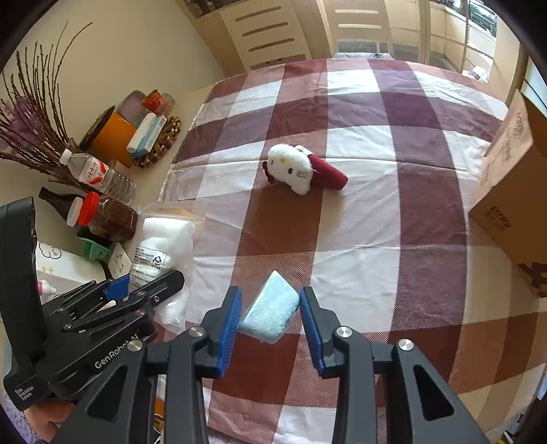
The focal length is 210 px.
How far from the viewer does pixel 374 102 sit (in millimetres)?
291

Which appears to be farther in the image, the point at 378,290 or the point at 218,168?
the point at 218,168

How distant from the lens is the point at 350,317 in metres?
0.216

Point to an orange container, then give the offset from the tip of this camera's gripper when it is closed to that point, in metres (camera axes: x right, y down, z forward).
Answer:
[113, 140], offset (-0.434, -0.302, 0.288)

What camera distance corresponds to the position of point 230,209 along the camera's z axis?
0.317 meters

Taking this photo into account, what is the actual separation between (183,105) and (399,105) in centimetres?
57.2

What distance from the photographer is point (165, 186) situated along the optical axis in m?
0.394

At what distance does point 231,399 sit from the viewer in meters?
0.224

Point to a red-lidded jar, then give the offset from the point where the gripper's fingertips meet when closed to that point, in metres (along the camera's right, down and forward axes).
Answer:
(106, 219), offset (-0.319, -0.070, 0.189)

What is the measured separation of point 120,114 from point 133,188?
0.298 meters

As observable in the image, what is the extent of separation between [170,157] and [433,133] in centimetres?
53.9

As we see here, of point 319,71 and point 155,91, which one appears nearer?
point 319,71

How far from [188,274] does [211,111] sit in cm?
43.1

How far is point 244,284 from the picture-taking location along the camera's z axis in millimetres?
273

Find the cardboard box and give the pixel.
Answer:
[513, 191]

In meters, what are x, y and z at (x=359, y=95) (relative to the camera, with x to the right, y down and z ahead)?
(0.171, -0.269, 0.307)

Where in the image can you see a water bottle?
[99,174]

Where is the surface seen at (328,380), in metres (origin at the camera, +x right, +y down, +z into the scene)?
(0.070, 0.171, 0.199)

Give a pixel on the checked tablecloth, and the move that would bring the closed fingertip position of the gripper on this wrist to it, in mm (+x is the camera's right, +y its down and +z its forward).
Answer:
[393, 222], offset (155, -54, 101)

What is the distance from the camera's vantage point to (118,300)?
14.8 cm

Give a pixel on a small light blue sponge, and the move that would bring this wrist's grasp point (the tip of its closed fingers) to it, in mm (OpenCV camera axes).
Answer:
(272, 309), offset (1, 3, -20)

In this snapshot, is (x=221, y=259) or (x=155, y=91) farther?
(x=155, y=91)

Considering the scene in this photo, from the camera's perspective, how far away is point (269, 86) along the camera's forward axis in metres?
0.395
